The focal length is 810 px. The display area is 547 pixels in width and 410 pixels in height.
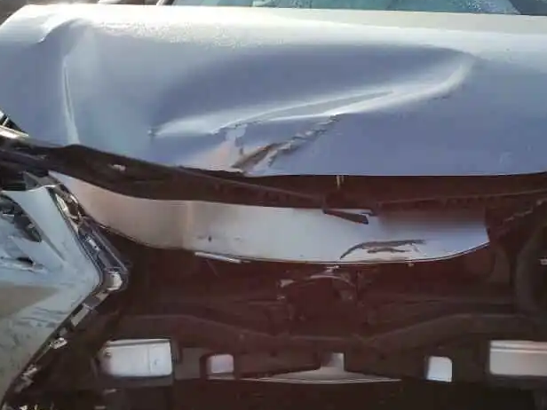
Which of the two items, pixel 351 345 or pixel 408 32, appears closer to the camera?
pixel 351 345

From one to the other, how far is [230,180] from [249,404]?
55 centimetres

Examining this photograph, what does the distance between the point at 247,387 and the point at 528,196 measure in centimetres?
77

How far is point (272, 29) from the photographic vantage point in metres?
2.11

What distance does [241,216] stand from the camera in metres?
1.72

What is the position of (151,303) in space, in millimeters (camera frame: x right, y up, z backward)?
(-257, -210, -1759)

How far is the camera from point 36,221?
1.72m

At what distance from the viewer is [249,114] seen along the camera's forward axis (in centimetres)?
174

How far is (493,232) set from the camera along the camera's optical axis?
171 cm

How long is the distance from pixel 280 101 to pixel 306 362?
563 mm

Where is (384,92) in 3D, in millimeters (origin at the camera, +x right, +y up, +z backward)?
(240, 242, -1756)

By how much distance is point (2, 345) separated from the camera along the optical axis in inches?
67.6

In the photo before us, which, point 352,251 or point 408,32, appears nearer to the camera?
point 352,251

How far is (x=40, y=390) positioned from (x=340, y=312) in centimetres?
66

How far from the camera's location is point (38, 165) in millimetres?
1791

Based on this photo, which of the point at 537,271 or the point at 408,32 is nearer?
the point at 537,271

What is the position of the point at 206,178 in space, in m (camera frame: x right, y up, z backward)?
(-0.13, 0.05, -1.67)

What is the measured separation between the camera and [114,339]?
173 cm

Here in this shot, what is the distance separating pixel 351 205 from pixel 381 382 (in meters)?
0.41

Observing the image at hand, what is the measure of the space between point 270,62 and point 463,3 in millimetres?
1302

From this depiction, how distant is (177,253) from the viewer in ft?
6.13
